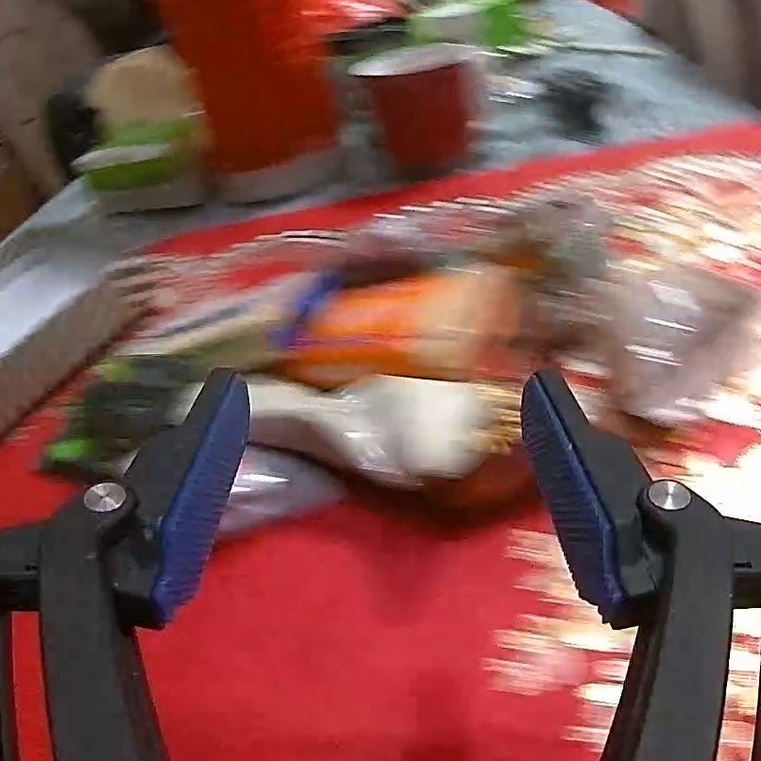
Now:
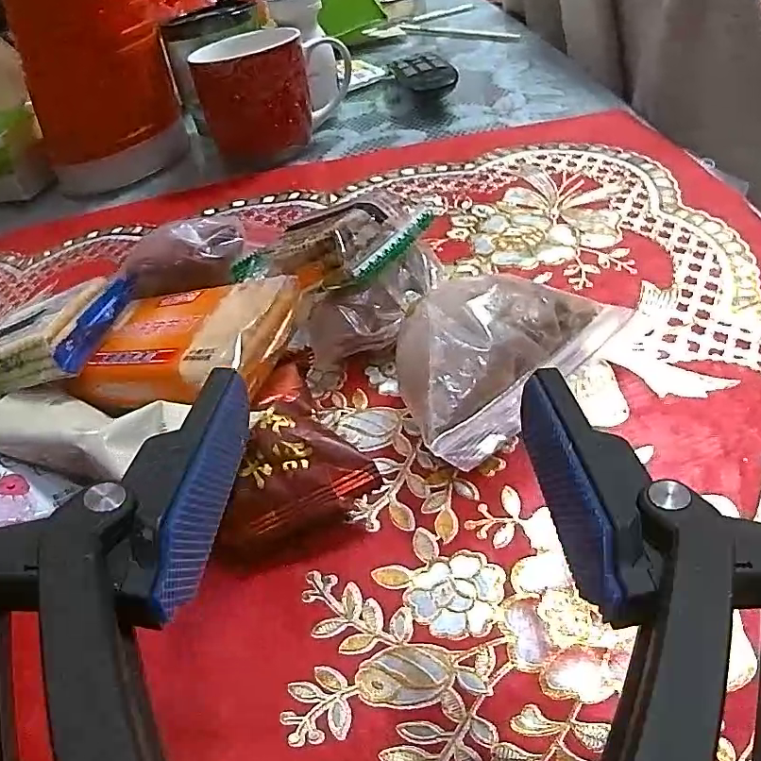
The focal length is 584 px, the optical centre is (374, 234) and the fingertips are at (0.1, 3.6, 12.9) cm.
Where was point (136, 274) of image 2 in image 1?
[339, 267]
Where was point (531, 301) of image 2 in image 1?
[707, 288]
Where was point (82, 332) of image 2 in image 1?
[290, 320]
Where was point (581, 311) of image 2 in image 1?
[748, 298]
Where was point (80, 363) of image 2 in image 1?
[292, 347]
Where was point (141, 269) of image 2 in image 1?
[344, 263]
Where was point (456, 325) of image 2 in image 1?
[647, 308]
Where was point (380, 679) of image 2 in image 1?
[580, 624]
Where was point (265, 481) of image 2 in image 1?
[487, 448]
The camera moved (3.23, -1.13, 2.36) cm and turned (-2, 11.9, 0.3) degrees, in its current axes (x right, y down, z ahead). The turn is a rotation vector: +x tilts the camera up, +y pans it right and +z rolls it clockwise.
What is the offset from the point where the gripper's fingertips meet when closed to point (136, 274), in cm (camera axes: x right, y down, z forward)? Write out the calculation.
Match in image 1: (339, 267)
Lens distortion: too large to triangulate
Depth by eye ≈ 25.1 cm
Right of the camera ≈ -10.9 cm
Down from the camera ≈ 1.8 cm
Offset = (right, down, depth) − fingertips = (-10.9, 1.8, 25.1) − (0.1, 3.6, 12.9) = (-11.0, -1.8, 12.2) cm
Would the fingertips close on that exact spot? no
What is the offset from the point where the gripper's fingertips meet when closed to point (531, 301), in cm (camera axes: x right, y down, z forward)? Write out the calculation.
Match in image 1: (707, 288)
Lens distortion: too large to triangulate
Depth by eye ≈ 20.2 cm
Right of the camera ≈ 5.6 cm
Down from the camera ≈ 2.4 cm
Offset = (right, down, depth) − fingertips = (5.6, 2.4, 20.2) − (0.1, 3.6, 12.9) = (5.5, -1.2, 7.3) cm
Would the fingertips close on that exact spot? no
